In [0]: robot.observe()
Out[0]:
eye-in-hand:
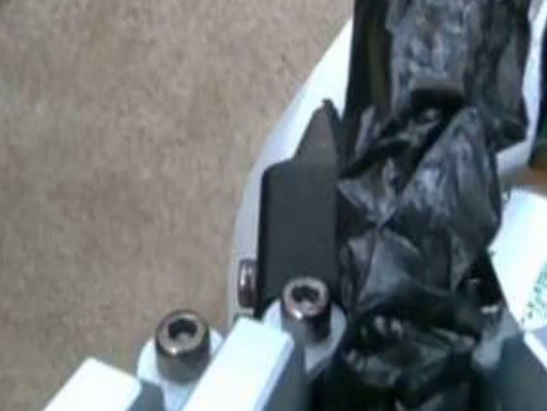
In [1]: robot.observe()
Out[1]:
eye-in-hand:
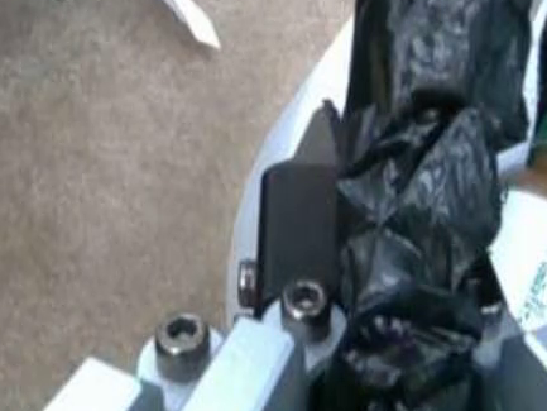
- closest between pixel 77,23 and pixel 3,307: pixel 3,307
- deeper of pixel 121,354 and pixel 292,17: pixel 292,17
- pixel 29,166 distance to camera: 19.4 in
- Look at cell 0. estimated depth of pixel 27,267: 17.9 in
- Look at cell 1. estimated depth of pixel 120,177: 20.3 in
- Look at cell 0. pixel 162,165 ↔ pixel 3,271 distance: 5.3 in
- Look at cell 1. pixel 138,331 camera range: 18.7 in
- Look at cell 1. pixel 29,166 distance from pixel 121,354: 5.4 in
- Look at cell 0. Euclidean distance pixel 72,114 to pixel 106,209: 2.8 in
